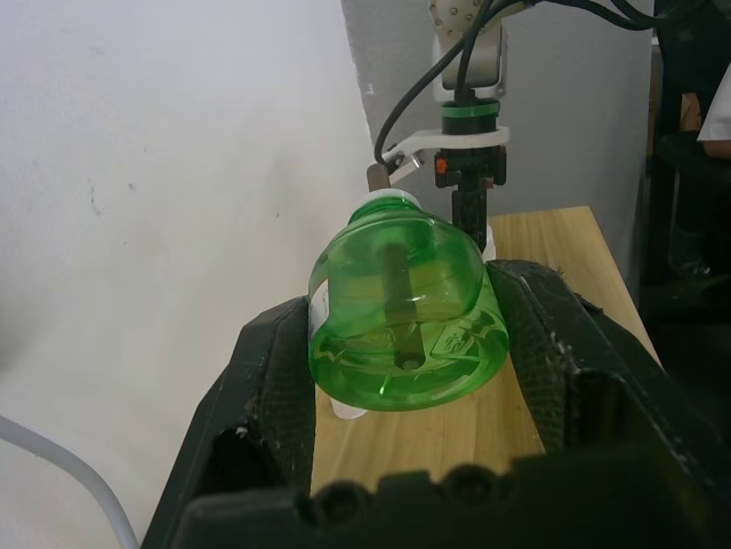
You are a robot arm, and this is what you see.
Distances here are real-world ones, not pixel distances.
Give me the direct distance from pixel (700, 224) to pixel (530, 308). About 1.022 m
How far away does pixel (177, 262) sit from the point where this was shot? About 0.308 m
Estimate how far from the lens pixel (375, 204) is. About 0.123 m
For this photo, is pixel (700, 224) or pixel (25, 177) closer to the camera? Pixel (25, 177)
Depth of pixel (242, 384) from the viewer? About 0.069 m
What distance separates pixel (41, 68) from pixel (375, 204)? About 0.210 m
